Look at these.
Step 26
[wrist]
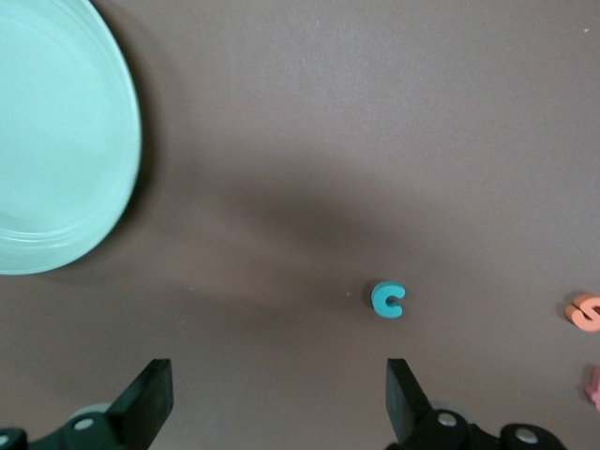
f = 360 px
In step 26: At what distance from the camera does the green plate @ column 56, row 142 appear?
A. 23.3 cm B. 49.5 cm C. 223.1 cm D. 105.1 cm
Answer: A
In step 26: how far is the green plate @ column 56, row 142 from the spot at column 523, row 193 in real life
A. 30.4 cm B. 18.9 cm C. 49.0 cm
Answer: A
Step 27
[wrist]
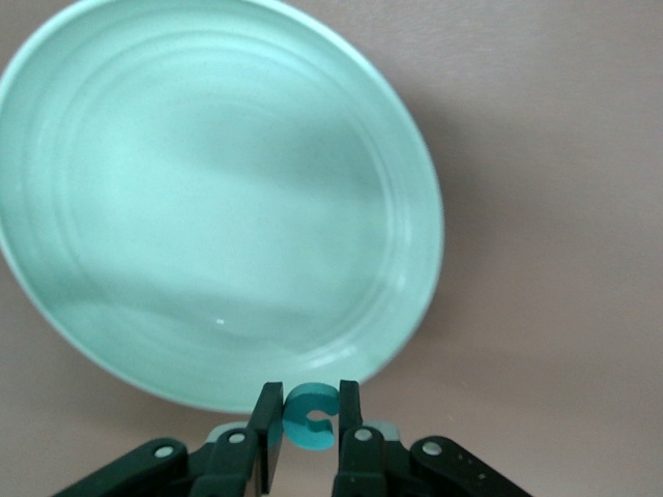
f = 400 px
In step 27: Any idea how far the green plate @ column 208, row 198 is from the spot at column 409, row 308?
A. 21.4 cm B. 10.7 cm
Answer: B
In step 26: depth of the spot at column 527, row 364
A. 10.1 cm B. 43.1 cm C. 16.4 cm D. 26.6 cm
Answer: D
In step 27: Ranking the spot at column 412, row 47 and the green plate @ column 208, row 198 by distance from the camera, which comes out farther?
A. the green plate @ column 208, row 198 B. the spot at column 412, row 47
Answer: A
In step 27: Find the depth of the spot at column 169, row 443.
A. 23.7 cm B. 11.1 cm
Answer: B
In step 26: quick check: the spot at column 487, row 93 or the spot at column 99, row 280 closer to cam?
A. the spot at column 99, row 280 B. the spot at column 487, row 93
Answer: B
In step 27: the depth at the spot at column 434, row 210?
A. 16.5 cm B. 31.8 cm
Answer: A
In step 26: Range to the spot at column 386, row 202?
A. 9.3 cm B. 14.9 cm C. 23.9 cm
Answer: C
